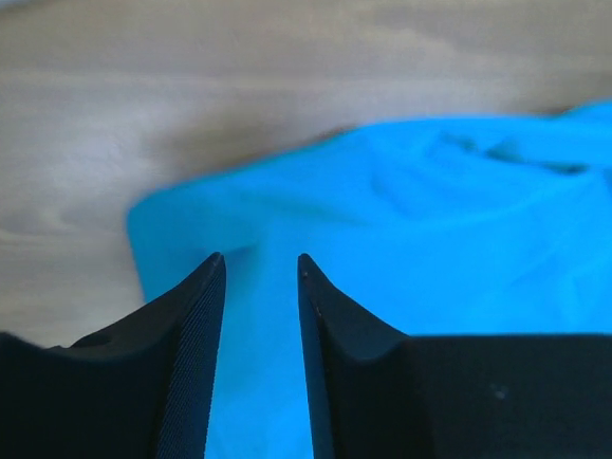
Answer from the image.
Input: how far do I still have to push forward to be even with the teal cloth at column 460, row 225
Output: 47 millimeters.
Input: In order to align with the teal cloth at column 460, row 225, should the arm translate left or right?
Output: Right.
